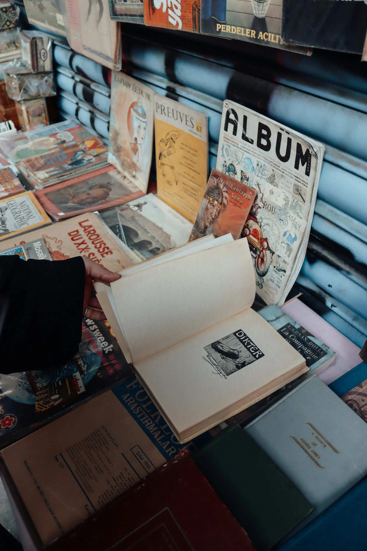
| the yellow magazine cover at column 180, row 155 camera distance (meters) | 1.010 |
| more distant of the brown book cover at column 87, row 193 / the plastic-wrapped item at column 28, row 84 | plastic-wrapped item |
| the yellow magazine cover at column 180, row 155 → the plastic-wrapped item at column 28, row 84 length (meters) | 0.734 |
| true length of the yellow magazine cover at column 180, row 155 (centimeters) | 24.3 |
